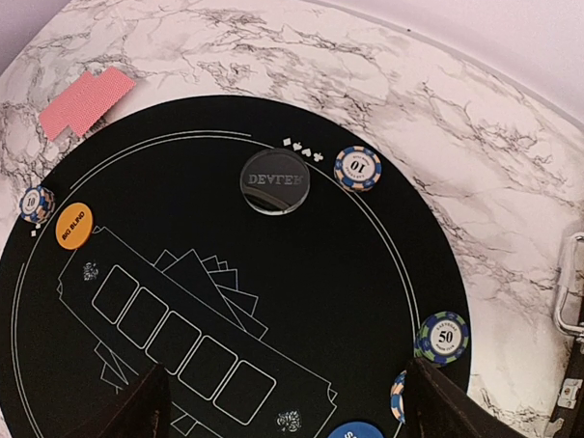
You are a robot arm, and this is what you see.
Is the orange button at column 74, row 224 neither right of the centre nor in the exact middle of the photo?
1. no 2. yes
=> 2.
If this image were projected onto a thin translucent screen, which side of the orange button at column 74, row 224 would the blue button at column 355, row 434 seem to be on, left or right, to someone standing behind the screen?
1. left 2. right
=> 1.
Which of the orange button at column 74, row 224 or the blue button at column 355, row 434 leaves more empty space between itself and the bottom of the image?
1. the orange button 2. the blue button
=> 1.
